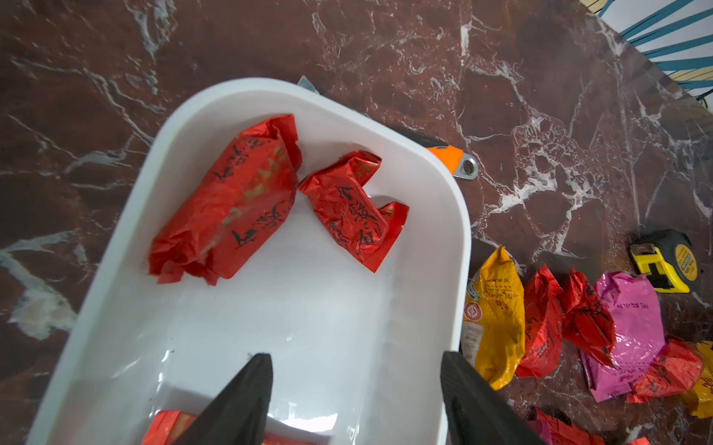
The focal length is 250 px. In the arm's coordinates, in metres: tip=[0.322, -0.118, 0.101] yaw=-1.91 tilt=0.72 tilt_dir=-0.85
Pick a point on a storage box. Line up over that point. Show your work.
Storage box: pixel (459, 231)
Going straight down, the gripper lands at: (307, 316)
Gap right in the image ≈ 0.078 m
Gap up in the image ≈ 0.052 m
Image right, in the arm's axes = (cos(yaw), sin(yaw)) = (cos(-1.91), sin(-1.91)) = (-0.333, -0.943)
Image up, in the arm's axes = (-sin(yaw), cos(yaw)) = (0.943, -0.333)
Move = gap right × image right + gap up × image up = 0.078 × (-0.333, -0.943) + 0.052 × (0.943, -0.333) = (0.023, -0.091) m
New position = tip + move = (0.322, -0.118) + (0.023, -0.091) = (0.345, -0.209) m
Distance to move = √(0.023² + (-0.091)²) = 0.094 m
Lined up already (within 0.02 m)? 0.094 ≥ 0.02, so no
